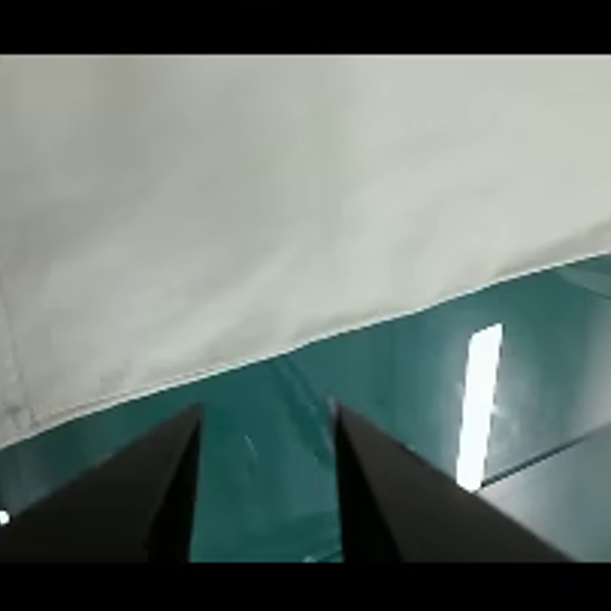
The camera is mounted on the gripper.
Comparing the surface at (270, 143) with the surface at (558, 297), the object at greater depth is the surface at (558, 297).
